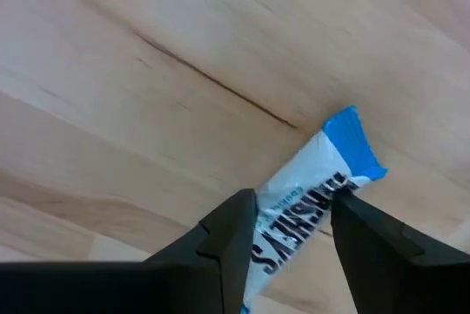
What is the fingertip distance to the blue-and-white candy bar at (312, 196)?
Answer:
0.012 m
